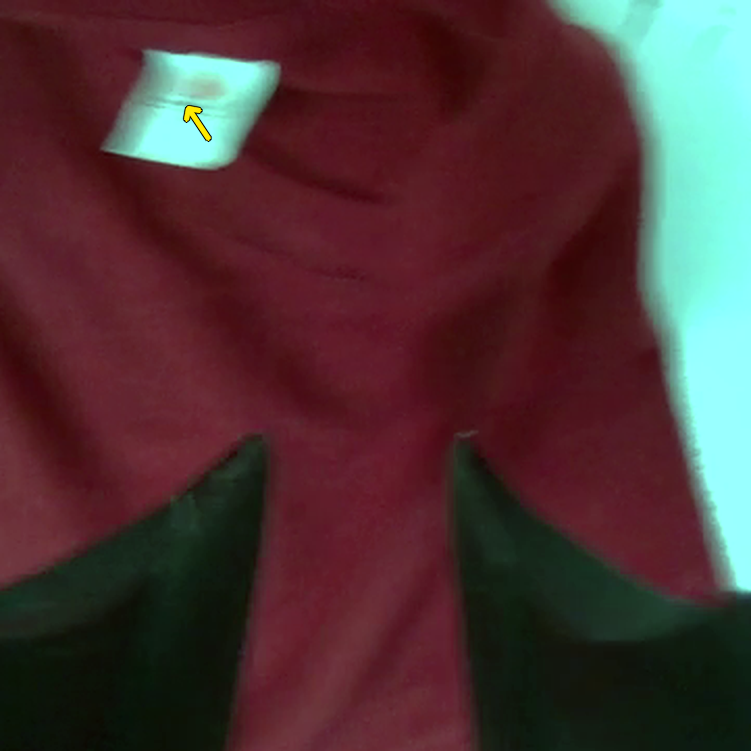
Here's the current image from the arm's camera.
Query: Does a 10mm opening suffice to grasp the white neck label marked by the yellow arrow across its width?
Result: No.
